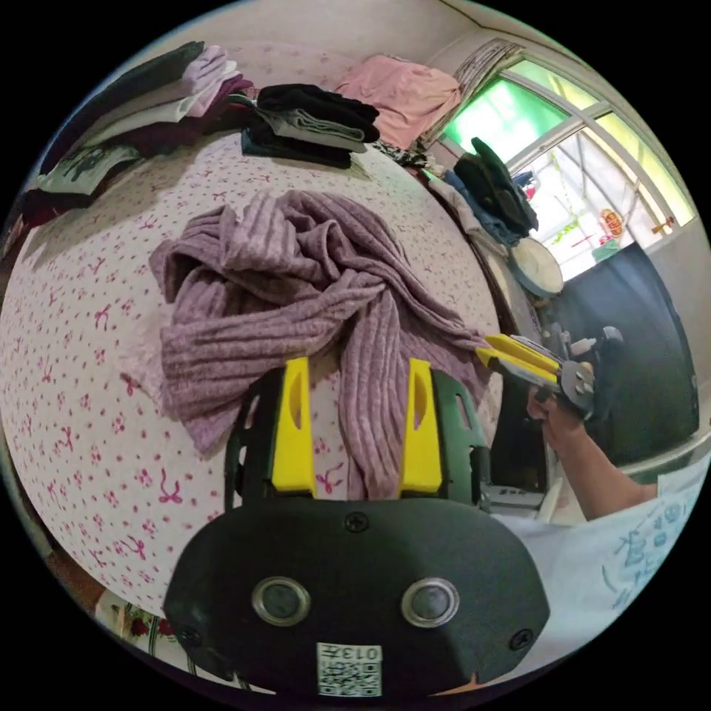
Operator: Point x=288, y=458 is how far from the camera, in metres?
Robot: 0.068 metres.
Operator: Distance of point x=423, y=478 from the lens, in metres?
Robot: 0.063 metres.
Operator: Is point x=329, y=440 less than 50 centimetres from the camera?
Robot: Yes.
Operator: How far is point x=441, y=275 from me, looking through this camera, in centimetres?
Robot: 42.4 centimetres.
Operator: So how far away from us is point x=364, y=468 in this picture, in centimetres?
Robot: 20.4 centimetres.
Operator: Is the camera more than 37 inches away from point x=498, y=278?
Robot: No.
